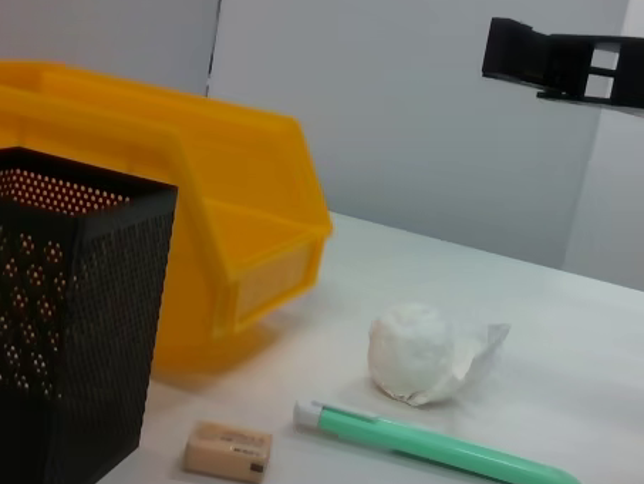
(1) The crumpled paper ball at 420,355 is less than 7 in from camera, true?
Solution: No
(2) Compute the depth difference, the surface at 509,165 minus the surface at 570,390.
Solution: 15 in
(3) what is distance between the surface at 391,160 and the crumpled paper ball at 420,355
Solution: 19 in
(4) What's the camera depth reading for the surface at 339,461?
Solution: 14 in
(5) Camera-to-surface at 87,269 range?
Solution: 11 in
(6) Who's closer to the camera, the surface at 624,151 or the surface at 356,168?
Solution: The surface at 356,168
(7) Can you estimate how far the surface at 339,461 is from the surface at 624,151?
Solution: 97 in
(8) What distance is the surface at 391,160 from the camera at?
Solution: 35 in
